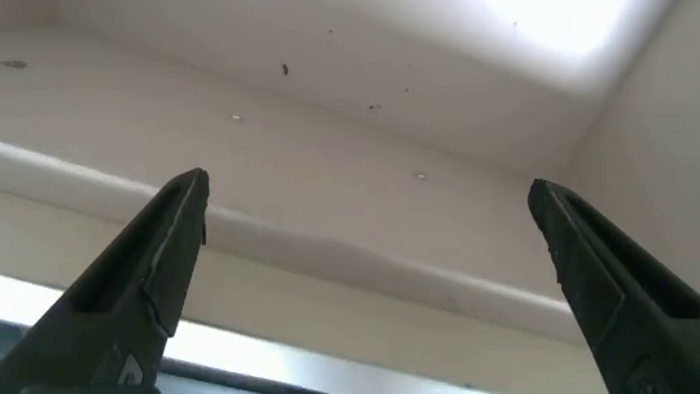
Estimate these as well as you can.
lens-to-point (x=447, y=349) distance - 0.165 m.
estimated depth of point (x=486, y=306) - 0.182 m.
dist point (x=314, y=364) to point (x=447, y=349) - 0.054 m.
